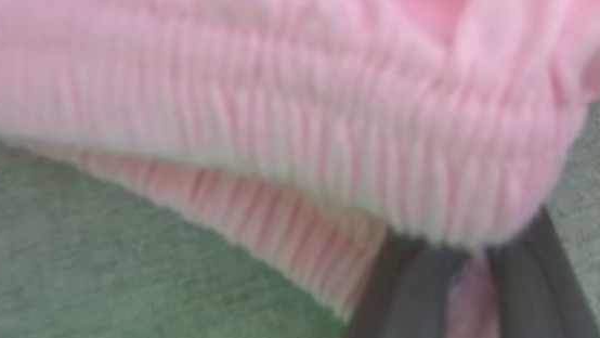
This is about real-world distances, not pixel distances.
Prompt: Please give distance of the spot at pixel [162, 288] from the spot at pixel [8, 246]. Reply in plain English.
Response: They're about 2.4 centimeters apart.

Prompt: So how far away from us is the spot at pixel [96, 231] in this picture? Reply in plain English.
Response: The spot at pixel [96, 231] sits about 9.6 centimeters away.

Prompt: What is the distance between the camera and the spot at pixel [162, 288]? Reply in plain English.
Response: I'd say 9.3 centimeters.

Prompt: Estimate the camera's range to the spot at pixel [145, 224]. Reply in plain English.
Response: That's 9.6 centimeters.

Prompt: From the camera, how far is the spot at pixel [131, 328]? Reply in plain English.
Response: Somewhere near 9.2 centimeters.

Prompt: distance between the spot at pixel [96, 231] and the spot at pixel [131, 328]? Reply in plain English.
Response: 1.6 centimeters

